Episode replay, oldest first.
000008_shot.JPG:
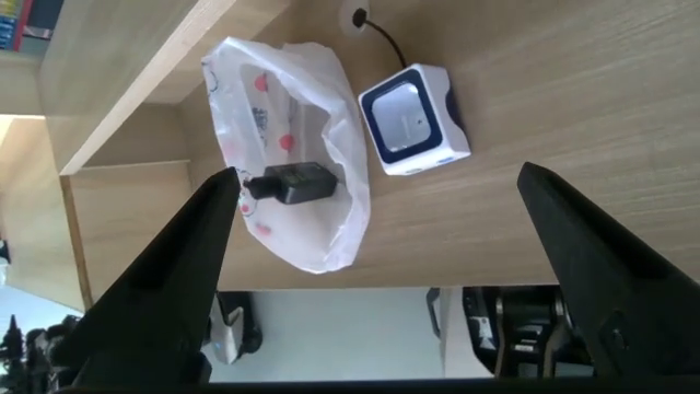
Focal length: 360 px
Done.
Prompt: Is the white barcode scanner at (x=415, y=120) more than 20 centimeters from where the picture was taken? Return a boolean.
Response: true

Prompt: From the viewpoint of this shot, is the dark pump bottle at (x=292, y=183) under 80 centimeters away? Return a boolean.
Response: true

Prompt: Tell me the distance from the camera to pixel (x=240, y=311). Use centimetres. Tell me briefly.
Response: Depth: 200.0 centimeters.

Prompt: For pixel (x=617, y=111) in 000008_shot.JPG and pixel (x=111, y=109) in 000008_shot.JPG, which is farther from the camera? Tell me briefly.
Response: Pixel (x=111, y=109) in 000008_shot.JPG, by depth.

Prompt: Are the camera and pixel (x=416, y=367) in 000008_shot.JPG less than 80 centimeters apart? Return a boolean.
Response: false

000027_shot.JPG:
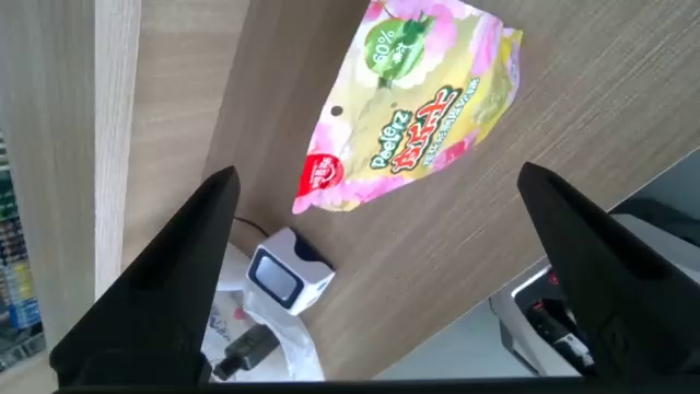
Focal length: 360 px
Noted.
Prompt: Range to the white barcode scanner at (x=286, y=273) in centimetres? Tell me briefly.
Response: Somewhere near 52.0 centimeters.

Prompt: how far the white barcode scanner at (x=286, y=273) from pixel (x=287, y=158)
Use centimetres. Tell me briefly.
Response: 16.6 centimeters or so.

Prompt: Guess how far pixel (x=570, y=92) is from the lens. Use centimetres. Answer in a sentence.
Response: The camera is 30.4 centimeters from pixel (x=570, y=92).

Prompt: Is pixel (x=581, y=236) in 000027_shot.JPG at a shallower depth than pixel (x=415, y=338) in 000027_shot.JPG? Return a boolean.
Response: true

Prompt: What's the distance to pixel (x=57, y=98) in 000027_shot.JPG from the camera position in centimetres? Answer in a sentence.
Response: That's 27.4 centimeters.

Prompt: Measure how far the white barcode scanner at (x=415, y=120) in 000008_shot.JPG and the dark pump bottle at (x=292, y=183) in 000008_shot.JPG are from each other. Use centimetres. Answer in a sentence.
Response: The distance is about 20.4 centimeters.

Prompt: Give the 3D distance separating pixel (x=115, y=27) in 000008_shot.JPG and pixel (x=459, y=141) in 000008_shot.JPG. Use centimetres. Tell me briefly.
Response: Around 41.3 centimeters, point to point.

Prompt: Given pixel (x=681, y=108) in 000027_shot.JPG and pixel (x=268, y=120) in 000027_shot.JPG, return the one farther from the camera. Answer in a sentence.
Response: Pixel (x=268, y=120) in 000027_shot.JPG is the farther one.

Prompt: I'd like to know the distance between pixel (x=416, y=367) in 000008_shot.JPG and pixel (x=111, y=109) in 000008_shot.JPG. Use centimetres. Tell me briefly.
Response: roughly 137.5 centimeters

